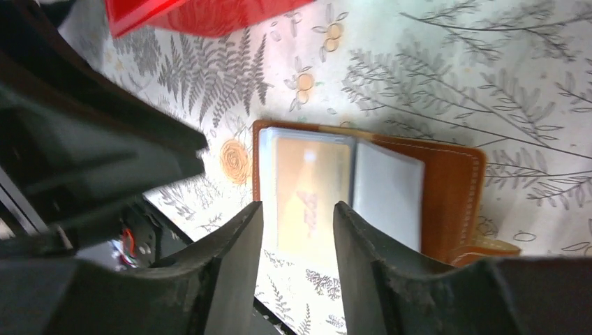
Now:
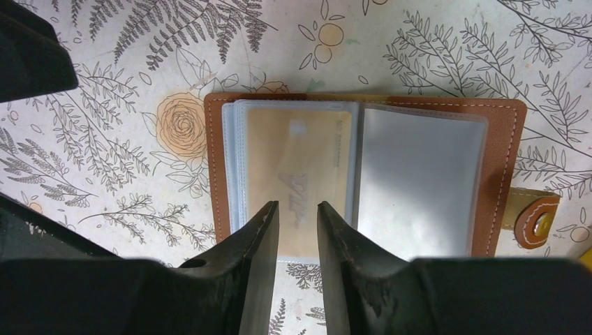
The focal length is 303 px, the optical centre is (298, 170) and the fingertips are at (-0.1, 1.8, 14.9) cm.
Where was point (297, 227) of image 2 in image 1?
[310, 237]
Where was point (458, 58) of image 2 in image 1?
[400, 78]
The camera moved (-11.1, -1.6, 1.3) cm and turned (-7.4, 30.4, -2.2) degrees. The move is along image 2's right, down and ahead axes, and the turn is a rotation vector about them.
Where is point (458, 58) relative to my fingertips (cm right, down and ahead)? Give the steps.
In image 1: (400, 78)
Lens distortion: small
Corrected for the turn = (400, 78) rotated by (7.4, -30.4, 2.2) degrees = (240, 38)
Disparity in x = 240 - 458 = -218 px
Pixels from centre = 240 - 298 = -58 px
Depth = (focal length · move right - pixels from centre · move ahead) / disparity = (303 · (-11.1) - (-58) · 1.3) / (-218) = (-3363.3 - (-75.4)) / (-218) = -3287.9 / (-218) = 15.1 cm
Right of the camera = (x - centre x) · depth / focal length = (458 - 298) · 15.1 / 303 = 8.0 cm
Down from the camera = (y - centre y) · depth / focal length = (58 - 170) · 15.1 / 303 = -5.6 cm
From the fingertips = (right, down, depth) - fingertips = (8.0, -5.6, 15.1) - (-0.1, 1.8, 14.9) = (8.1, -7.4, 0.2) cm
Between the fingers? no
